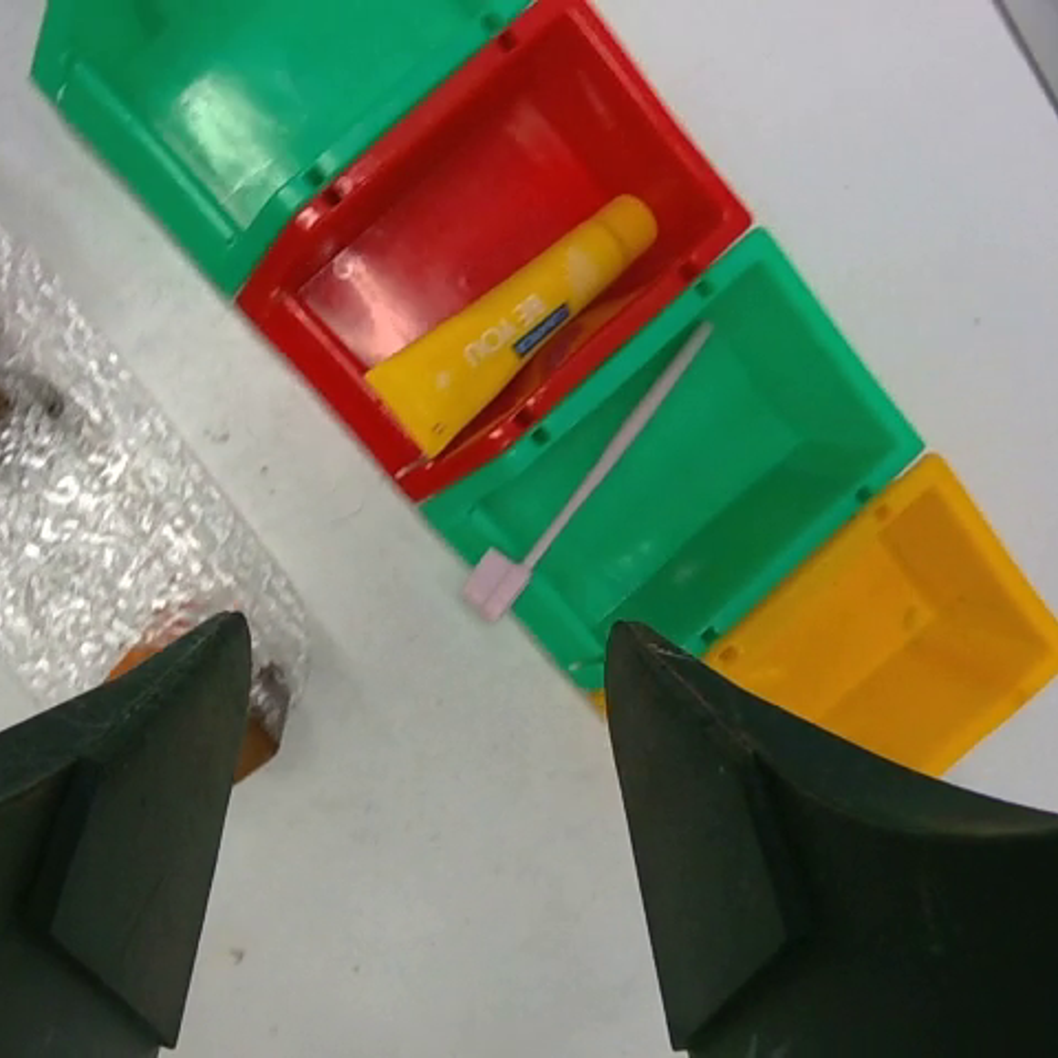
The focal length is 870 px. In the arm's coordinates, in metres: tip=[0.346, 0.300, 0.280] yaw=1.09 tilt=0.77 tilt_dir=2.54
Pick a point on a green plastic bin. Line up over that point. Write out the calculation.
Green plastic bin: at (776, 435)
Going straight down, the gripper lands at: (366, 504)
Gap right in the image ≈ 0.205 m
Gap up in the image ≈ 0.035 m
Image right, in the arm's axes = (cos(yaw), sin(yaw)) = (cos(1.09), sin(1.09)) = (0.462, 0.887)
Image up, in the arm's axes = (-sin(yaw), cos(yaw)) = (-0.887, 0.462)
Move = gap right * image right + gap up * image up = 0.205 * (0.462, 0.887) + 0.035 * (-0.887, 0.462) = (0.064, 0.198) m
Goal = tip + move = (0.346, 0.300) + (0.064, 0.198) = (0.410, 0.498) m
Distance to move = sqrt(0.064^2 + 0.198^2) = 0.208 m
Lined up before moving (within 0.02 m)? 0.208 >= 0.02, so no
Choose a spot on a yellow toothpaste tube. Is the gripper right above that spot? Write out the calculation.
Yellow toothpaste tube: at (441, 380)
Going straight down, the gripper lands at: (366, 504)
Gap right in the image ≈ 0.031 m
Gap up in the image ≈ 0.058 m
Image right, in the arm's axes = (cos(yaw), sin(yaw)) = (cos(1.09), sin(1.09)) = (0.462, 0.887)
Image up, in the arm's axes = (-sin(yaw), cos(yaw)) = (-0.887, 0.462)
Move = gap right * image right + gap up * image up = 0.031 * (0.462, 0.887) + 0.058 * (-0.887, 0.462) = (-0.037, 0.054) m
Goal = tip + move = (0.346, 0.300) + (-0.037, 0.054) = (0.309, 0.354) m
Distance to move = sqrt((-0.037)^2 + 0.054^2) = 0.065 m
Lined up (within 0.02 m)? 0.065 >= 0.02, so no
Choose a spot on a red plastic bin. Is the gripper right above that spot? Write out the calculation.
Red plastic bin: at (549, 126)
Going straight down, the gripper lands at: (366, 504)
Gap right in the image ≈ 0.086 m
Gap up in the image ≈ 0.178 m
Image right, in the arm's axes = (cos(yaw), sin(yaw)) = (cos(1.09), sin(1.09)) = (0.462, 0.887)
Image up, in the arm's axes = (-sin(yaw), cos(yaw)) = (-0.887, 0.462)
Move = gap right * image right + gap up * image up = 0.086 * (0.462, 0.887) + 0.178 * (-0.887, 0.462) = (-0.118, 0.159) m
Goal = tip + move = (0.346, 0.300) + (-0.118, 0.159) = (0.228, 0.459) m
Distance to move = sqrt((-0.118)^2 + 0.159^2) = 0.198 m
Lined up (within 0.02 m)? 0.198 >= 0.02, so no
